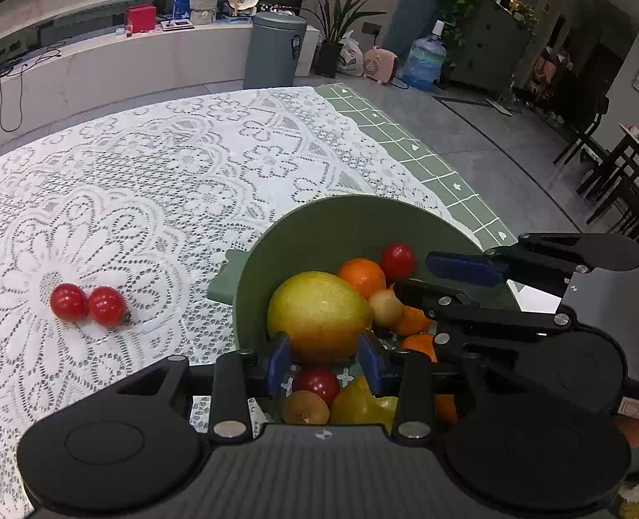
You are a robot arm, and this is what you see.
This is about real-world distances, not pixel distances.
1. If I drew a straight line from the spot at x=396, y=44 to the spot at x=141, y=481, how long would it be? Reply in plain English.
The distance is about 264.2 cm.
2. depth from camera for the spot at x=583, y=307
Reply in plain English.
Maybe 9.9 cm.
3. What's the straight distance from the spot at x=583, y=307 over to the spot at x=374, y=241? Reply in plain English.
Roughly 16.7 cm.
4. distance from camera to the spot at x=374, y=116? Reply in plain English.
Estimated at 51.3 cm.
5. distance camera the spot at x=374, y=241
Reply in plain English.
Estimated at 24.6 cm.
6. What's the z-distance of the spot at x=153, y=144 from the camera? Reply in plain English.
About 33.6 cm from the camera.
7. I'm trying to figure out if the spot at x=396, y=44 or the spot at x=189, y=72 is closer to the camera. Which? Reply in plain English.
The spot at x=189, y=72, it seems.
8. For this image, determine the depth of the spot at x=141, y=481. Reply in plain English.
3.9 cm or so.
